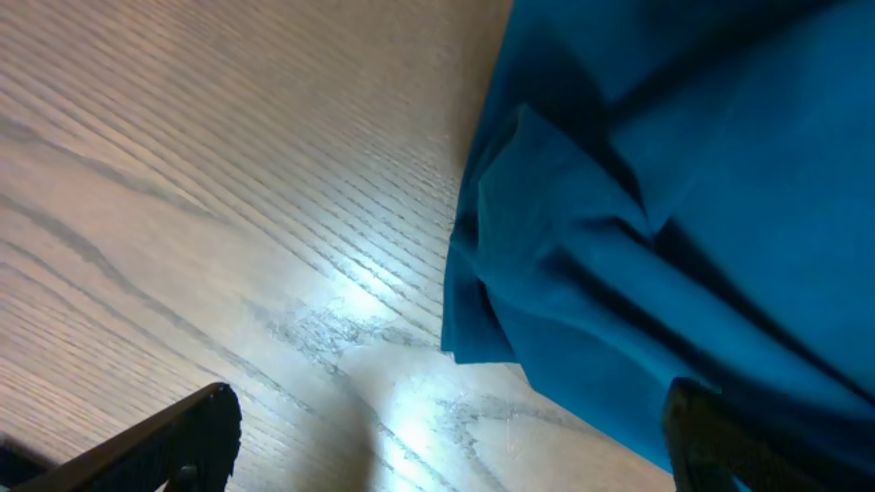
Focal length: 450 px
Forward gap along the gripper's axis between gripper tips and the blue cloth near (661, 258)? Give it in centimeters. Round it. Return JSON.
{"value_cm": 11}
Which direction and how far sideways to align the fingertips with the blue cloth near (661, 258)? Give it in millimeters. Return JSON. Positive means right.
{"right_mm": 103}
